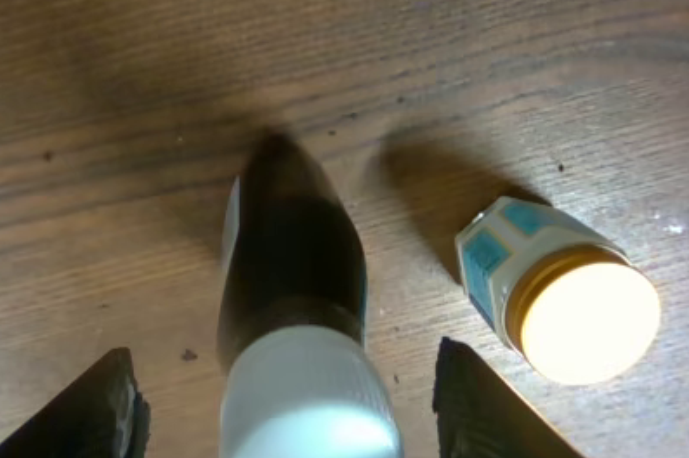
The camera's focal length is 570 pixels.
Q: If you scanned the image starting at its left edge, which would you reach last, the small jar seen at (559, 294) or the white cap seen at (309, 425)?
A: The small jar
Q: Which side of the small jar seen at (559, 294) do I nudge, right or left, so it ends up farther from the middle of the image?
A: Left
Q: Dragging both straight at the camera, does the white cap seen at (309, 425) reach it after the small jar seen at (559, 294)?
A: No
